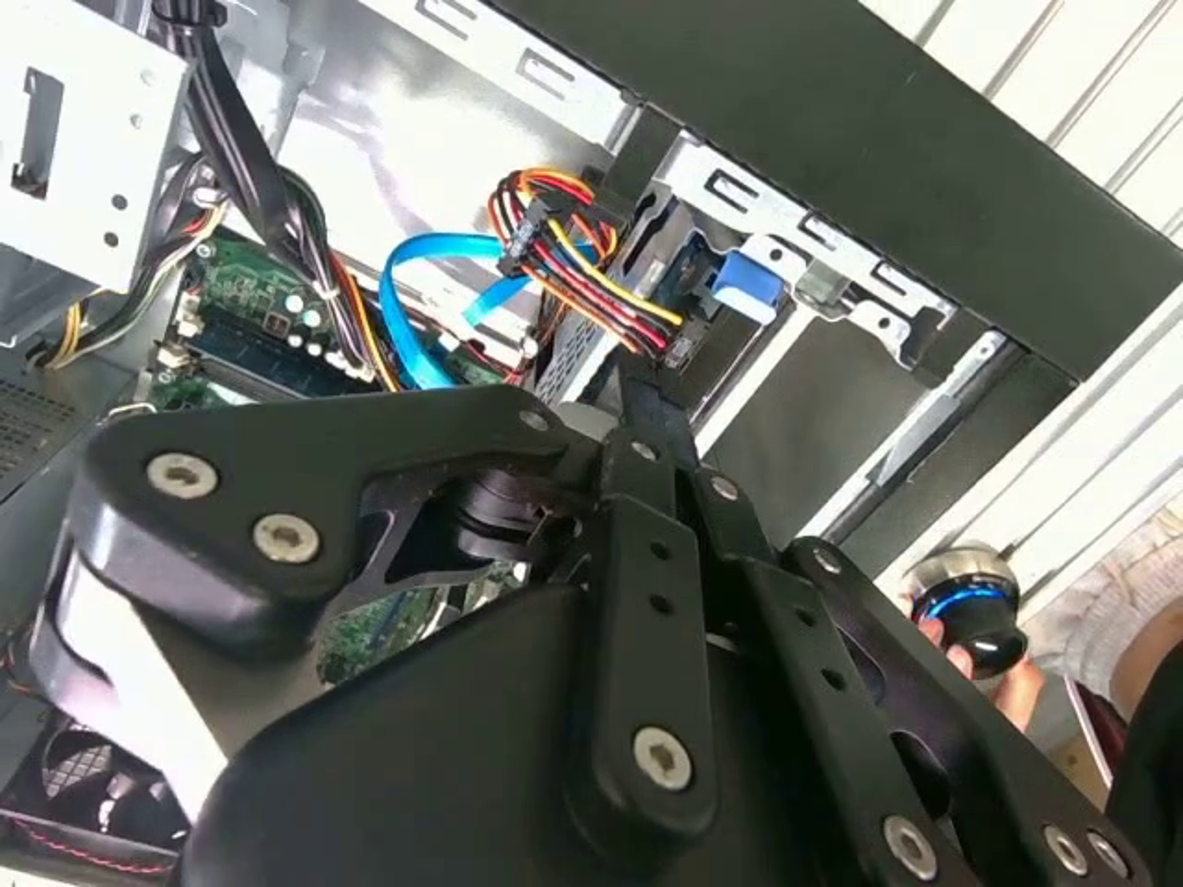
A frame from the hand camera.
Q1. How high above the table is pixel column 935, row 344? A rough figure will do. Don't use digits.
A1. one hundred sixty-nine millimetres

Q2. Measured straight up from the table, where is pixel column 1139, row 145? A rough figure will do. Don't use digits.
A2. zero millimetres

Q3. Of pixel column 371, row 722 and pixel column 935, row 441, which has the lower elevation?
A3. pixel column 935, row 441

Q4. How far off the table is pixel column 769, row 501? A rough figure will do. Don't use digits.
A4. one hundred five millimetres

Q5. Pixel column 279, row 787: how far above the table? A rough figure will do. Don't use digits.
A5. three hundred two millimetres

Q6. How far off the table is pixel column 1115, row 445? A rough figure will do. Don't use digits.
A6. zero millimetres

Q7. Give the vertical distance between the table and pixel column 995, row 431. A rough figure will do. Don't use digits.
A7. one hundred seventy-five millimetres

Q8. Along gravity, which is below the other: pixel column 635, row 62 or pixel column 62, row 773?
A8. pixel column 62, row 773

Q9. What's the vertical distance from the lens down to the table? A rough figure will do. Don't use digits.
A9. three hundred thirty-six millimetres

